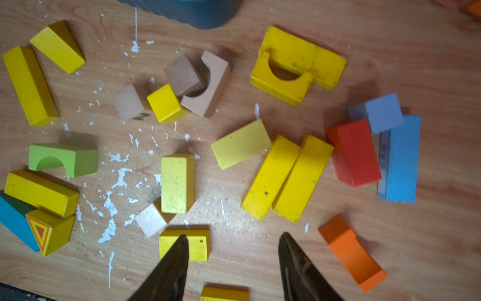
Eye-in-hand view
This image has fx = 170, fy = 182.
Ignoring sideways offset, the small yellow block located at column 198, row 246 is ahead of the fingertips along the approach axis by 0.07 m.
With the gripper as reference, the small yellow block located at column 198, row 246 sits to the left.
